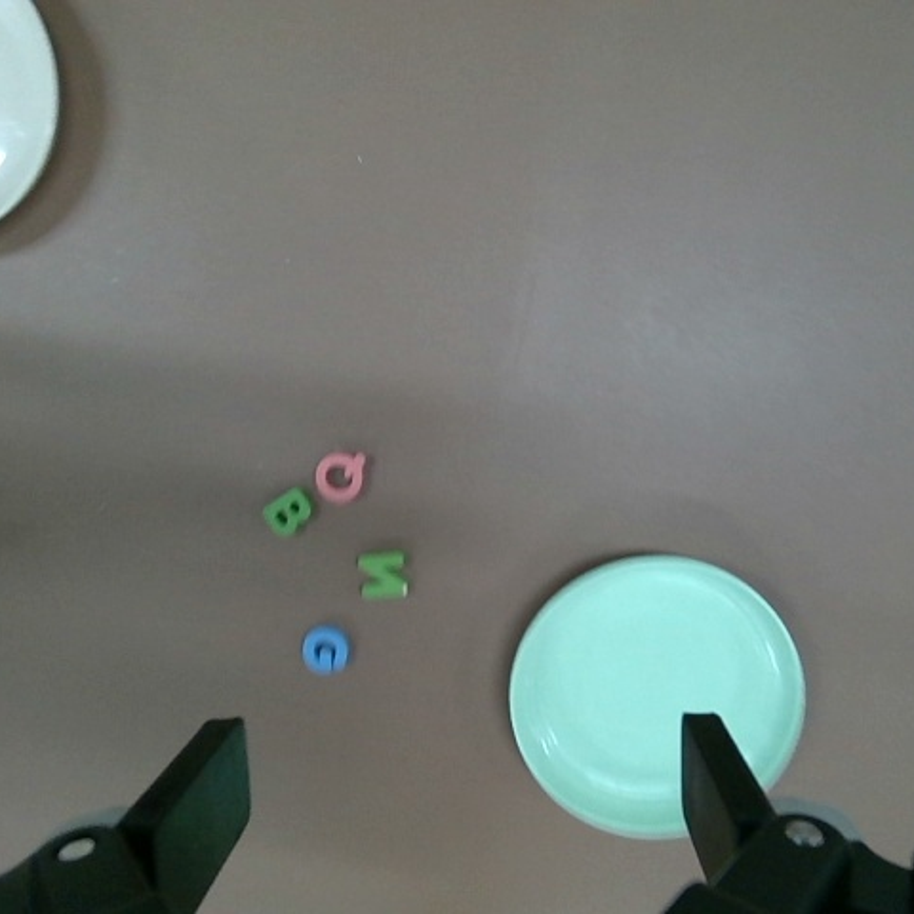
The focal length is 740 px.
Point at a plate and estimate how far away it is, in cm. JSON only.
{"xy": [650, 638], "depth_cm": 51.4}
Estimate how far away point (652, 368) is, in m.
0.494
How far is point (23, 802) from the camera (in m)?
0.543
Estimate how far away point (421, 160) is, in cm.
48.1
